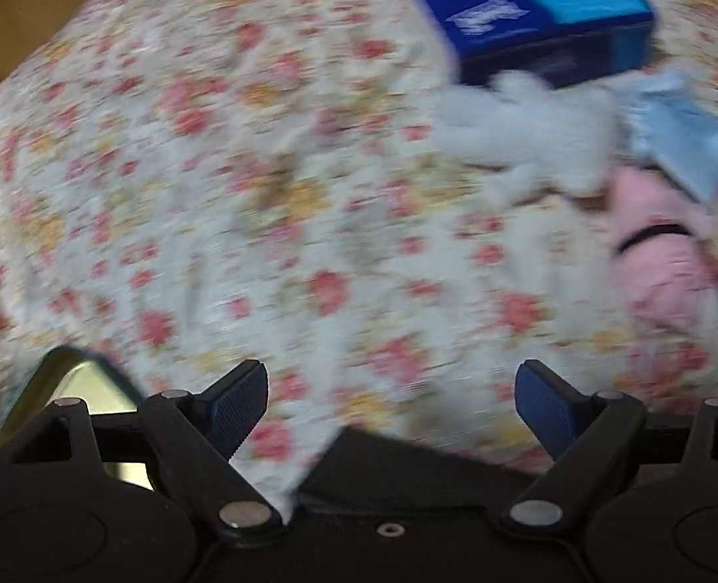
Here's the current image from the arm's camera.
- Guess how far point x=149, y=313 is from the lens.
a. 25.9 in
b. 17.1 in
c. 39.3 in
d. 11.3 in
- d
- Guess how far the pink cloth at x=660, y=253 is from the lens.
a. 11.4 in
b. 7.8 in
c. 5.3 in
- b
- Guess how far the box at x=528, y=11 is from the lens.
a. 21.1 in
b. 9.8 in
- b
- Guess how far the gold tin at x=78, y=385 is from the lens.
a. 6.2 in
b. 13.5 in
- b
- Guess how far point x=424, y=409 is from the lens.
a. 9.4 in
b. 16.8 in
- a
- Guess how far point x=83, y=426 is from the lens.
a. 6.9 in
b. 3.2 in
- b
